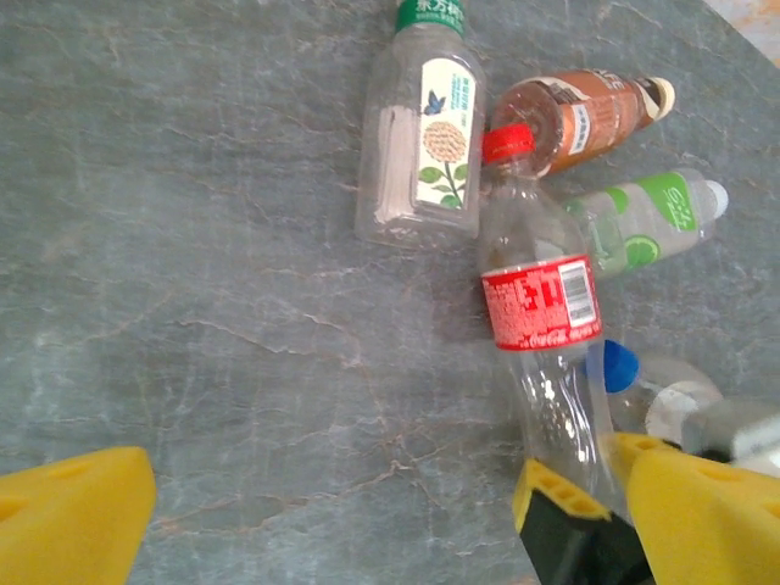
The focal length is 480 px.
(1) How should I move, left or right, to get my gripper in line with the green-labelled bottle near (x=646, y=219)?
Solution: Right
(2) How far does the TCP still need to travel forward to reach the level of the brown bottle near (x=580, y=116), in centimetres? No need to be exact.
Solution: ~22 cm
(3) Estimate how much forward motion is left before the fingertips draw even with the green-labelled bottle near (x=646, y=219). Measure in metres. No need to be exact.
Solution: ~0.22 m
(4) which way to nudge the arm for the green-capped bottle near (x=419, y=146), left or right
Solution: Right
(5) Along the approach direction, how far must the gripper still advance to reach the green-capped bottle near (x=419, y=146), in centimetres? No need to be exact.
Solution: ~17 cm
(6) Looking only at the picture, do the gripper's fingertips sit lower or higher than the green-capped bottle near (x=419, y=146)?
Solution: Lower
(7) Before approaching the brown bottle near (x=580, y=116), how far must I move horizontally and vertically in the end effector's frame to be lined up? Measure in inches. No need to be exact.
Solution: Right: 4 in and up: 2 in
